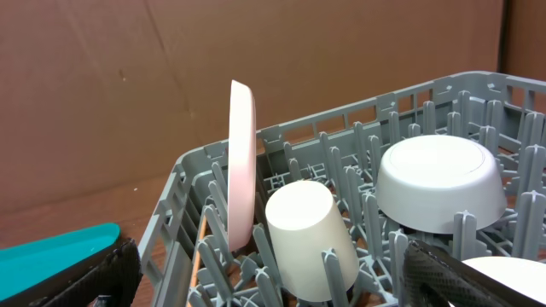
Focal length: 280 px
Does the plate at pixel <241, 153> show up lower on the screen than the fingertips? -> No
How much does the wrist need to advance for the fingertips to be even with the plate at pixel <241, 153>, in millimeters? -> Around 134 millimeters
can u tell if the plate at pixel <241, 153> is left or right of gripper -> Left
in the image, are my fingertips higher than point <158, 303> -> Yes
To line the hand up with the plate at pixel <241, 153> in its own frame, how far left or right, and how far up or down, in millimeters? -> Left by 24 millimeters, down by 24 millimeters
